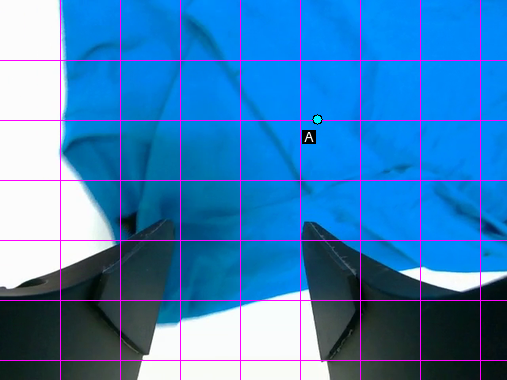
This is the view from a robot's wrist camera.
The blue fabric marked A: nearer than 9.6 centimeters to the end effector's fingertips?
No
